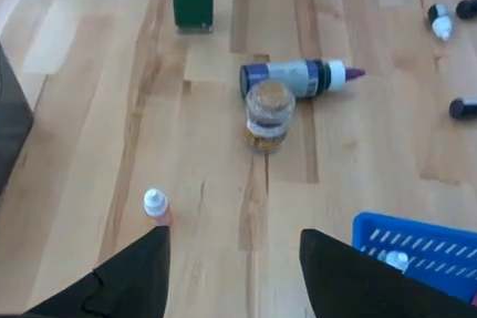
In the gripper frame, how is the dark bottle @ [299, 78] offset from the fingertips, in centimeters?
Right: 7.7 cm, up: 3.1 cm, forward: 24.4 cm.
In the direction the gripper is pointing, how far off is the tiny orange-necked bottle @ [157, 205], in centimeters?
14.2 cm.
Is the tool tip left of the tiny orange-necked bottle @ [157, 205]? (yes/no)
No.
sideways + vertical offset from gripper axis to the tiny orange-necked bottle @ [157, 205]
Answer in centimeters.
Left: 4.4 cm, down: 5.1 cm.
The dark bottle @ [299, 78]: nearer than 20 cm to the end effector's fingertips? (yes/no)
No.
